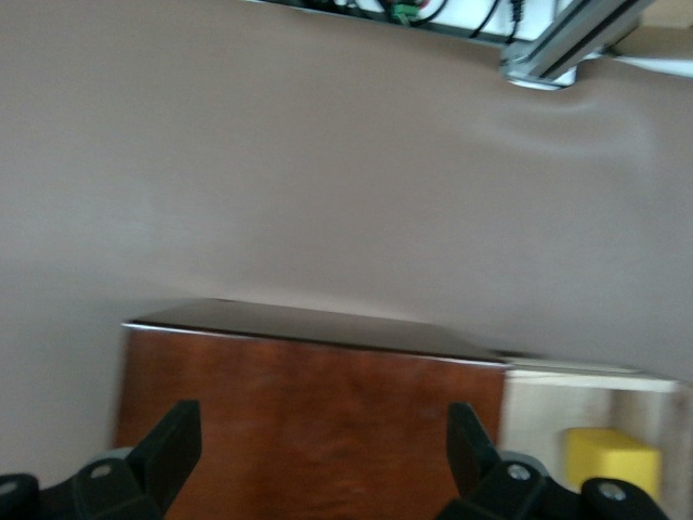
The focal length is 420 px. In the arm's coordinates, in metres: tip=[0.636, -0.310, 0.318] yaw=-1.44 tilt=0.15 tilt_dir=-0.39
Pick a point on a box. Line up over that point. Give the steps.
Box: pixel (314, 401)
Where the gripper would land: (321, 367)
Offset right in the picture ≈ -0.005 m
Offset up in the picture ≈ -0.022 m
Picture right, in the arm's axes = (cos(yaw), sin(yaw)) = (cos(-1.44), sin(-1.44)) = (0.130, -0.991)
Picture up, in the arm's axes = (-sin(yaw), cos(yaw)) = (0.991, 0.130)
Move = offset right · picture right + offset up · picture up = -0.005 · (0.130, -0.991) + (-0.022) · (0.991, 0.130) = (-0.022, 0.002) m
Goal = tip + move = (0.636, -0.310) + (-0.022, 0.002) = (0.614, -0.308) m
Distance to move = √((-0.022)² + 0.002²) = 0.022 m
Lined up before the move (within 0.02 m)? 0.022 ≥ 0.02, so no
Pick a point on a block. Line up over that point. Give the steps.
Block: pixel (611, 460)
Where the gripper would land: (321, 367)
Offset right in the picture ≈ 0.244 m
Offset up in the picture ≈ -0.099 m
Picture right, in the arm's axes = (cos(yaw), sin(yaw)) = (cos(-1.44), sin(-1.44)) = (0.130, -0.991)
Picture up, in the arm's axes = (-sin(yaw), cos(yaw)) = (0.991, 0.130)
Move = offset right · picture right + offset up · picture up = 0.244 · (0.130, -0.991) + (-0.099) · (0.991, 0.130) = (-0.066, -0.255) m
Goal = tip + move = (0.636, -0.310) + (-0.066, -0.255) = (0.570, -0.565) m
Distance to move = √((-0.066)² + (-0.255)²) = 0.263 m
Lined up before the move (within 0.02 m)? 0.263 ≥ 0.02, so no
